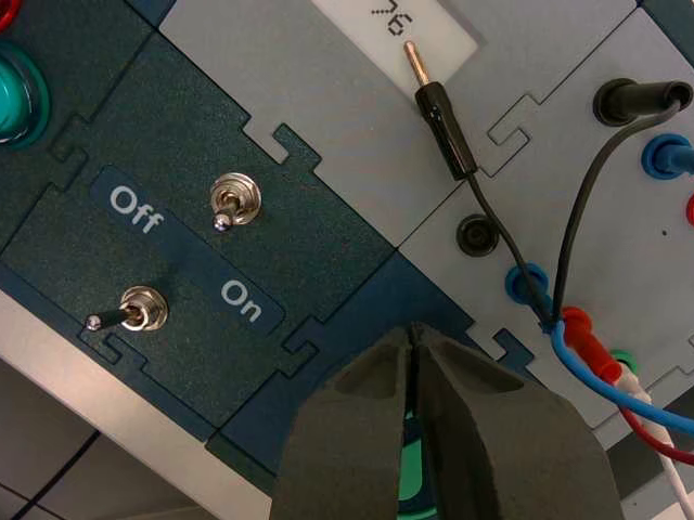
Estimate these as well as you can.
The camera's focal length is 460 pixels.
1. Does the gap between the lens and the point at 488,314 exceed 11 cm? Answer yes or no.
Yes.
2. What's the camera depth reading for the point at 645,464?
The depth is 16.3 cm.
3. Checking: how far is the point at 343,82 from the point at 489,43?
Around 4.4 cm, point to point.
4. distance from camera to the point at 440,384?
It's roughly 9.9 cm from the lens.
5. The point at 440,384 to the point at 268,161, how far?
Best guess: 8.9 cm.
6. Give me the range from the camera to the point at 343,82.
I'd say 13.9 cm.
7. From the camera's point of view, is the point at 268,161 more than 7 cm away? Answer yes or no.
Yes.
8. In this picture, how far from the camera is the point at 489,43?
Estimated at 13.1 cm.
